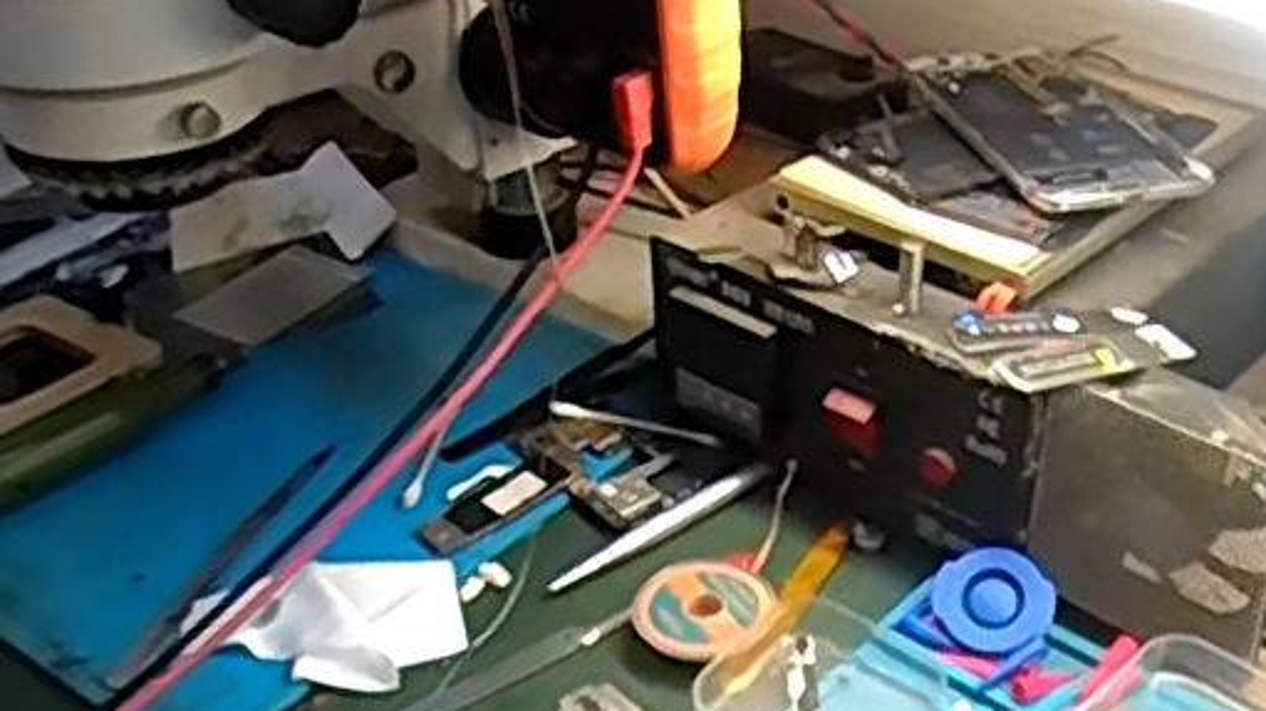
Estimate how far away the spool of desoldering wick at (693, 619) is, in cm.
48.2
